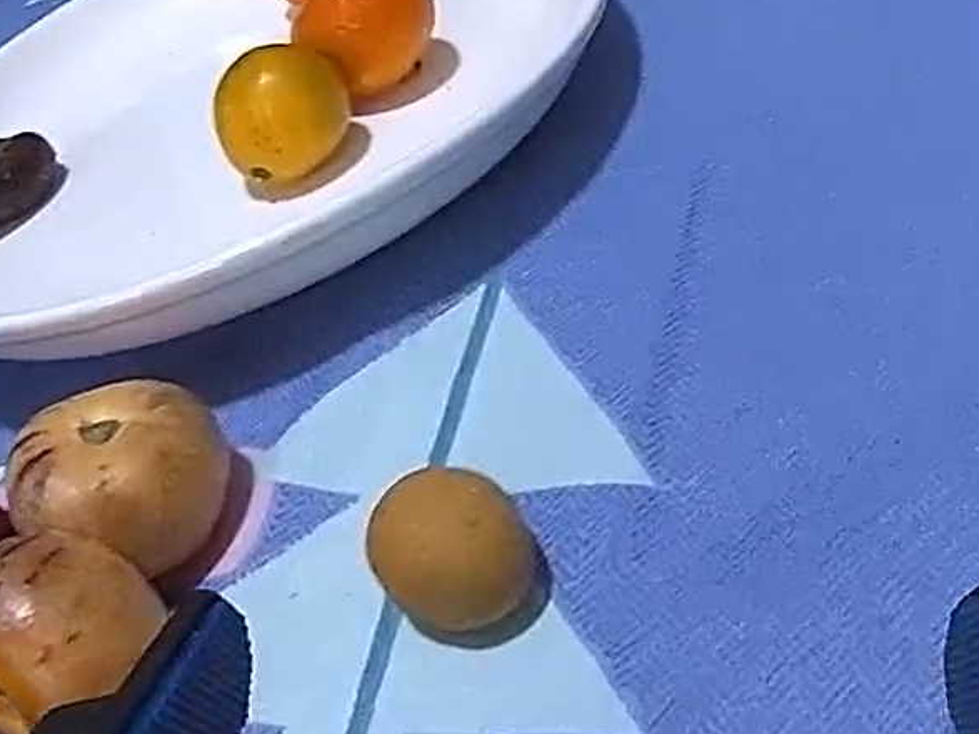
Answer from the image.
Q1. From the camera, how far is the small round tan fruit located at (451, 547)? Answer in inches.
A1. 6.4

Q2. how far away is the white oval plate located at (155, 239) from the tangerine located at (367, 14)
Answer in inches.
A2. 3.4

Q3. Exceeds 0.6 inches in width: the small round tan fruit located at (451, 547)?
A3. Yes

Q4. How far from the camera would you say the white oval plate located at (155, 239) is? Answer in inches.
A4. 10.6

Q5. i need the depth for the tangerine located at (367, 14)
Answer in inches.
A5. 10.9

